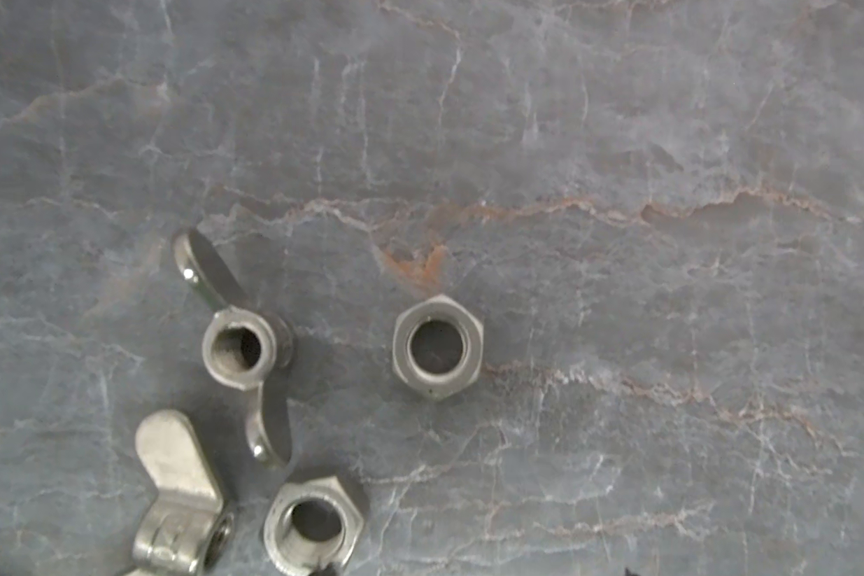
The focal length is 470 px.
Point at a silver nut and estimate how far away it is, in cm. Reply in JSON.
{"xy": [440, 330], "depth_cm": 13.3}
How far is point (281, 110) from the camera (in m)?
0.13
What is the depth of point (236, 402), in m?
0.13
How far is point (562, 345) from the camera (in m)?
0.14
